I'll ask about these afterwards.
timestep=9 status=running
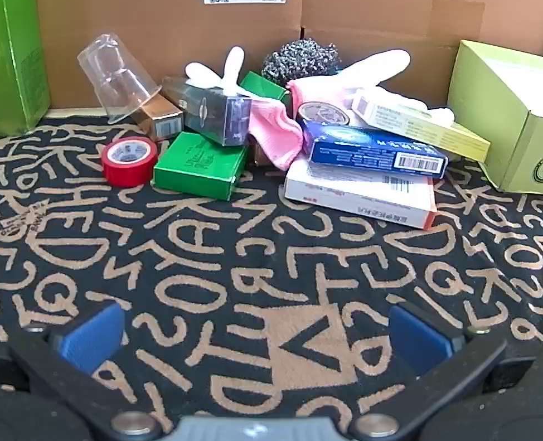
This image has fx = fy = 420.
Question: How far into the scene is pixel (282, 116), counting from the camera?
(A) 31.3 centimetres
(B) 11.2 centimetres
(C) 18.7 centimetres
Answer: A

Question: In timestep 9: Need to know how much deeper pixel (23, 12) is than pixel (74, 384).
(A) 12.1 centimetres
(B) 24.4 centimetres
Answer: B

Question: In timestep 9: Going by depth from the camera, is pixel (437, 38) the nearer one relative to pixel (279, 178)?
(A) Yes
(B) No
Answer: B

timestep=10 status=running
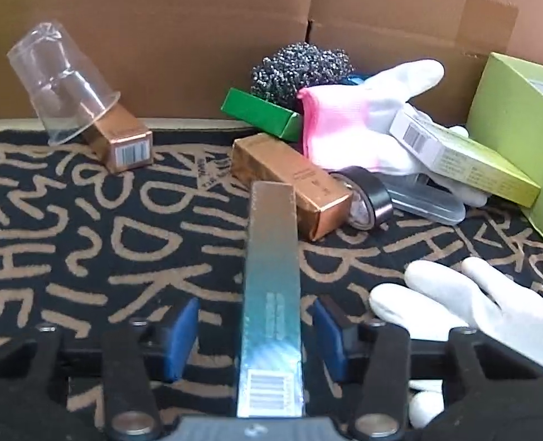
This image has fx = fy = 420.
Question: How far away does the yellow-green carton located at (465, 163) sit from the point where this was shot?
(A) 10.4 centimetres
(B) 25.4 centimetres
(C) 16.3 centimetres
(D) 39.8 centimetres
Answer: B

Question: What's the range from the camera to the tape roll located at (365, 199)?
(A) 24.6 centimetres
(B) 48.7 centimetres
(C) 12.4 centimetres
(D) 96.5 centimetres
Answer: A

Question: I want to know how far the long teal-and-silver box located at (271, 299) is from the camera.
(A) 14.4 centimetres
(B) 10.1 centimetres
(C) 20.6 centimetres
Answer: A

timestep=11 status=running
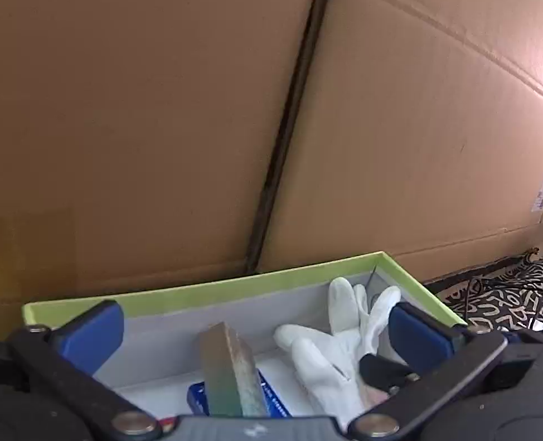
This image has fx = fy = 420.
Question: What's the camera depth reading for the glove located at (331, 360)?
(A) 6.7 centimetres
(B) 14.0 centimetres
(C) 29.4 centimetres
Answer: C

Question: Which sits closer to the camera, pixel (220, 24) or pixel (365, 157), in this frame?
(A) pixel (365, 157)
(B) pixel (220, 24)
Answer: B

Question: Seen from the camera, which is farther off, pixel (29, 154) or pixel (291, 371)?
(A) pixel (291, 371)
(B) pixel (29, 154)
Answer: A

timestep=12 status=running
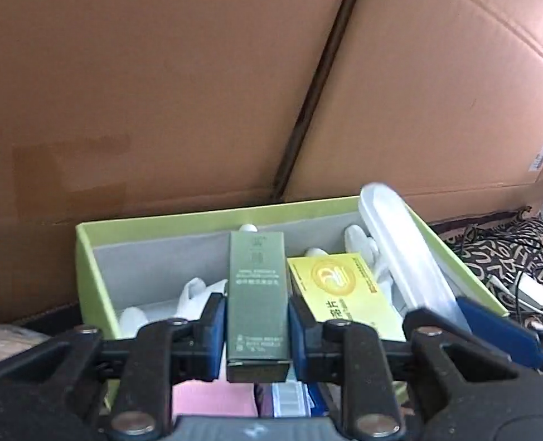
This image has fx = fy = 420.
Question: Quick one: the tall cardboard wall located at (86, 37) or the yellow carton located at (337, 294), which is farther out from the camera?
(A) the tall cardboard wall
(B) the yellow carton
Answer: B

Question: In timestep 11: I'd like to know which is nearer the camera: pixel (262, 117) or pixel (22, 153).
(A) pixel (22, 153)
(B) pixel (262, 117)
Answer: A

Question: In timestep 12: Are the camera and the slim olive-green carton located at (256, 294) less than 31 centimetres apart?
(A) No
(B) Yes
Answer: B

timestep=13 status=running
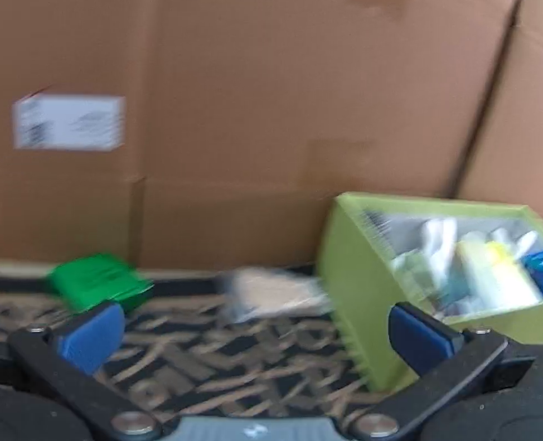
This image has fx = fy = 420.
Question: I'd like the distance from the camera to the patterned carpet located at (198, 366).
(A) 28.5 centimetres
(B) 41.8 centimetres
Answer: A

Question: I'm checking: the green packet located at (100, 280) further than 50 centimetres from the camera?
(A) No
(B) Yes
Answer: A

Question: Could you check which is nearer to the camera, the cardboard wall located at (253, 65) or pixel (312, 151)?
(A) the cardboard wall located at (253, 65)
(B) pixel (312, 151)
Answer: A

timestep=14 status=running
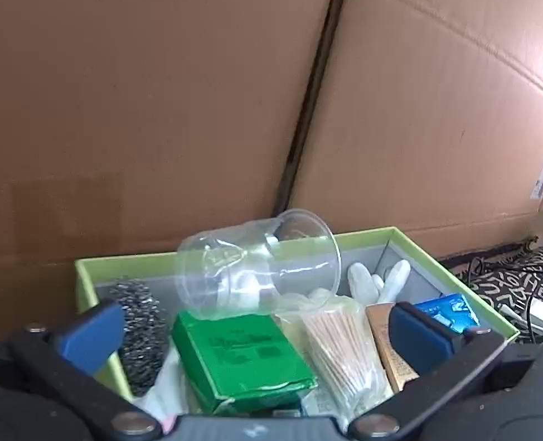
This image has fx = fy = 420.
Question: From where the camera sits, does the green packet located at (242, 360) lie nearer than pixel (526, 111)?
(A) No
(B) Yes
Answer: B

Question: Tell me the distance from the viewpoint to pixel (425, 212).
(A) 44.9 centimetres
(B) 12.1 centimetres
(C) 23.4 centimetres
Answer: A

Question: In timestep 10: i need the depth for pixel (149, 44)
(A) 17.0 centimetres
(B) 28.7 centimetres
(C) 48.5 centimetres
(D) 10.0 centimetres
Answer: B

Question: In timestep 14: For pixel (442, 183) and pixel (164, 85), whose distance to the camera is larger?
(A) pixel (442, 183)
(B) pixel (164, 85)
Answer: A

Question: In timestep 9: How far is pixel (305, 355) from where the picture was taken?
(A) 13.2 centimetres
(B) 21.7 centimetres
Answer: B

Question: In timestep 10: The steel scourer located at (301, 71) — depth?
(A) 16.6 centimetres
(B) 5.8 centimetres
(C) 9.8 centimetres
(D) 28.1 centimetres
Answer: D

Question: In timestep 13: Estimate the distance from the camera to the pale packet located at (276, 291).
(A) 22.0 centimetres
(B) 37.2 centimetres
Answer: B

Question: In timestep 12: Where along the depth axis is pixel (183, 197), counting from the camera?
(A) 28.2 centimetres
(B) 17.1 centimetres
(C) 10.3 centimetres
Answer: A

